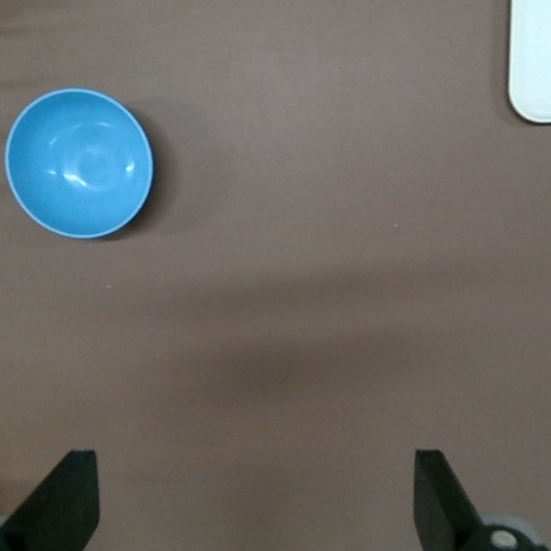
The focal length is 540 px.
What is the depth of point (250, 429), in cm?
58.2
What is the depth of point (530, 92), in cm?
52.1
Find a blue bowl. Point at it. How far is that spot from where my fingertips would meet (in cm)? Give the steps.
Where the fingertips would meet: at (257, 462), depth ~ 16.4 cm
Blue bowl: at (79, 151), depth ~ 52.3 cm
Ahead = object depth - fingertip depth = 52.3 - 16.4 = 35.9 cm
Right of the fingertips ~ -19.6 cm
Down from the fingertips ~ -16.6 cm
Straight-line distance = sqrt(ahead**2 + right**2 + down**2) = sqrt(35.9**2 + (-19.6)**2 + (-16.6)**2) = 44.1 cm
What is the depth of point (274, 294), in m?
0.557
